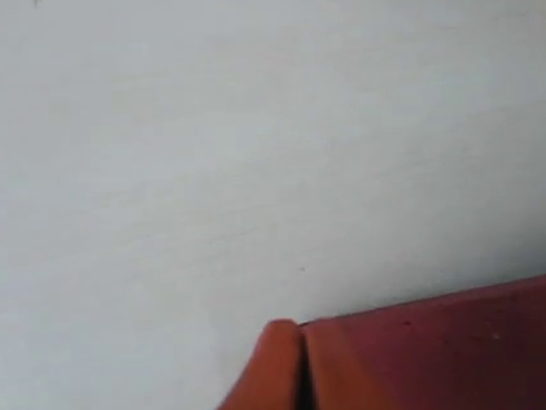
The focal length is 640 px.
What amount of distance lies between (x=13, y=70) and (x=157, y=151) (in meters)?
0.065

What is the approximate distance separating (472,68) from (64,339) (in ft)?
0.684

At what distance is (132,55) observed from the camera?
26.9 cm

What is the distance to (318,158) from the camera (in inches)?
10.71

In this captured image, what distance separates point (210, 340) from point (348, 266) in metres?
0.064

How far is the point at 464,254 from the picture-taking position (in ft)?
0.900

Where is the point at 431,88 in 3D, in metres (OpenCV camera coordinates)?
(0.071, -0.052, 0.284)

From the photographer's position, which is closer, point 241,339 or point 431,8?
point 241,339

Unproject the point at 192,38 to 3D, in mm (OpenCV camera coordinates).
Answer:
(-34, -71, 274)

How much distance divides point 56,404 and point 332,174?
0.141 metres

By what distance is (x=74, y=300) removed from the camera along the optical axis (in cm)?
25.1

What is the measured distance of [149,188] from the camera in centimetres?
26.1

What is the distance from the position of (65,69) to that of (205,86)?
0.186 feet

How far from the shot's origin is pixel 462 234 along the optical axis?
0.275m

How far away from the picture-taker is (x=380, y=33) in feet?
0.935

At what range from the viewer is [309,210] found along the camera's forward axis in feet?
0.881

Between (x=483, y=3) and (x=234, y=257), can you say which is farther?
(x=483, y=3)

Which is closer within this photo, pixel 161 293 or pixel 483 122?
pixel 161 293

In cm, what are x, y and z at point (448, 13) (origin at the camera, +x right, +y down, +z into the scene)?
(8.0, -8.8, 29.1)

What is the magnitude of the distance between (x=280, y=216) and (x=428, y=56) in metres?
0.100

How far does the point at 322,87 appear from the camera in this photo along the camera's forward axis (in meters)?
0.277
